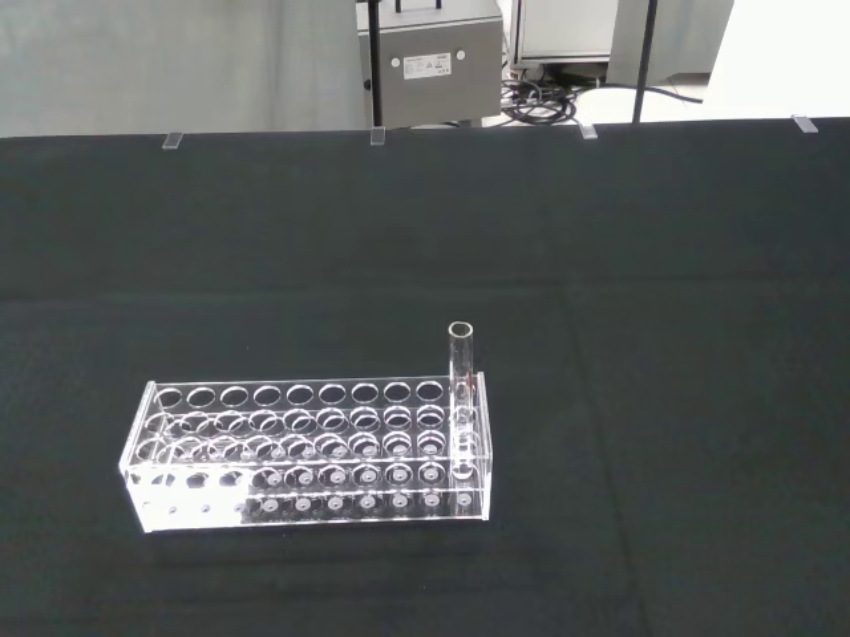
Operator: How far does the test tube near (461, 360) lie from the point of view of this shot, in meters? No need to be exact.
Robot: Approx. 0.54 meters.
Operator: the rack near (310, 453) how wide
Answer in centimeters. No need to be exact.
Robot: Approx. 10 centimeters.
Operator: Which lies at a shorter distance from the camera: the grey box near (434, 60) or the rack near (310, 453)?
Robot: The rack.
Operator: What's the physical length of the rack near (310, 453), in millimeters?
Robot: Approx. 253 millimeters.
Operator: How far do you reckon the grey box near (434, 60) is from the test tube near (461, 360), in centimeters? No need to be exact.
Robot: Approx. 138 centimeters.
